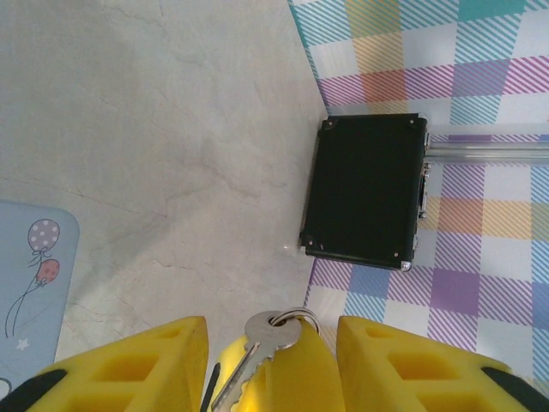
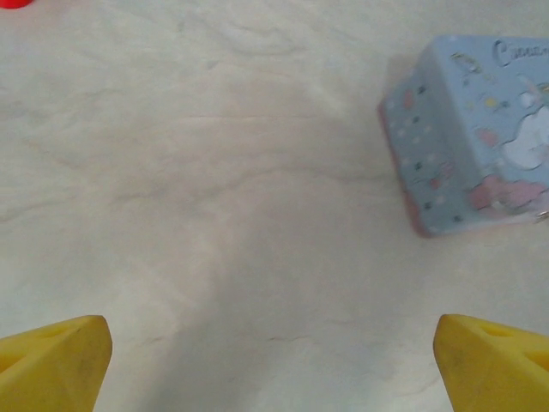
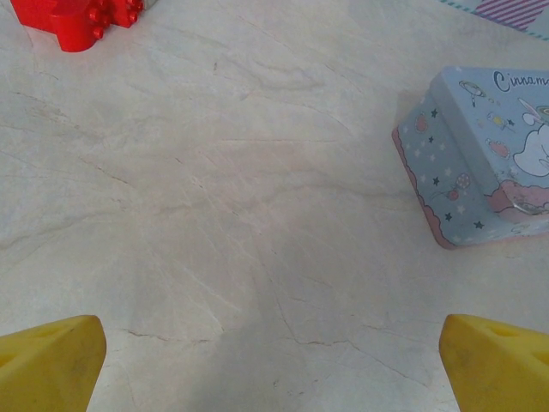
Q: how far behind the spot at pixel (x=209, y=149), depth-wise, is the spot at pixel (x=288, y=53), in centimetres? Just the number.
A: 7.4
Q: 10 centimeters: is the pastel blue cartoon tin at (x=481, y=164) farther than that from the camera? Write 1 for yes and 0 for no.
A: 1
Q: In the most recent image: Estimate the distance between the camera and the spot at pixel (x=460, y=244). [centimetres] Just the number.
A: 26.4
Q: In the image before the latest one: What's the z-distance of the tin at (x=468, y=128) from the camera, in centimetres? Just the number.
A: 20.6
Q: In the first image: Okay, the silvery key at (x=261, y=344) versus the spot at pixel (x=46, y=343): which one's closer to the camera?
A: silvery key at (x=261, y=344)
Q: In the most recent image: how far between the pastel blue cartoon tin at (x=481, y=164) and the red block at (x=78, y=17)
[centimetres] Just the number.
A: 31.7
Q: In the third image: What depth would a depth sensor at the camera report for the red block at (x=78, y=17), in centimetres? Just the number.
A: 25.8
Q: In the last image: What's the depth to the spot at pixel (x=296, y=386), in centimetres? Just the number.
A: 20.3
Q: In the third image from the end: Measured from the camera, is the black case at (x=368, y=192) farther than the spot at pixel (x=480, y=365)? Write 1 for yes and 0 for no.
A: 1
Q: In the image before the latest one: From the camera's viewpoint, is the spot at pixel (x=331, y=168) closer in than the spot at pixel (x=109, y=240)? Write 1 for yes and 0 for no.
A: 0
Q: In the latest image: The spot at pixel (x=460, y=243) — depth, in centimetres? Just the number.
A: 26.3
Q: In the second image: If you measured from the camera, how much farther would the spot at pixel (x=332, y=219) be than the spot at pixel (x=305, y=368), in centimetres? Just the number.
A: 3.7
